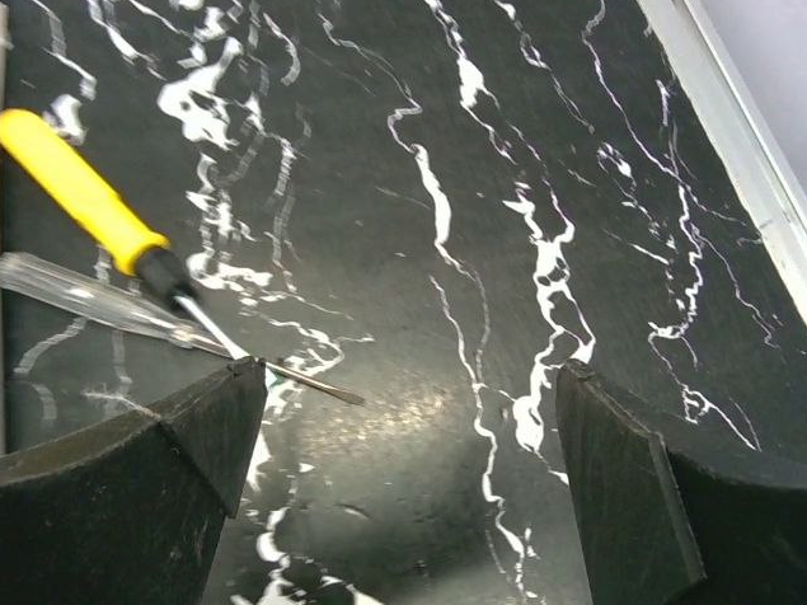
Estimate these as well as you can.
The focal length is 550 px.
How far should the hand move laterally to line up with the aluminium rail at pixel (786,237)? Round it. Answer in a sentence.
Laterally, the aluminium rail at pixel (786,237) lies away from the gripper tips by 18 centimeters to the right.
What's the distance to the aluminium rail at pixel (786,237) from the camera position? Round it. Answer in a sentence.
The aluminium rail at pixel (786,237) lies at roughly 26 centimeters from the camera.
